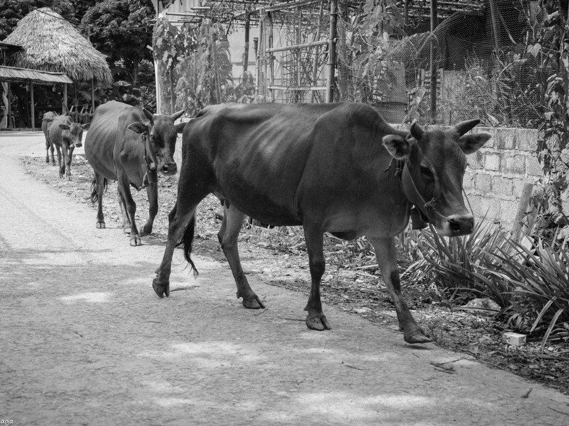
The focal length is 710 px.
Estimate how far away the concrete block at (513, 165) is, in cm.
790.4
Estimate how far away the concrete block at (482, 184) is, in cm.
832.8
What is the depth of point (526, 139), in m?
7.72
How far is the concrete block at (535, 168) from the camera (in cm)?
766.0
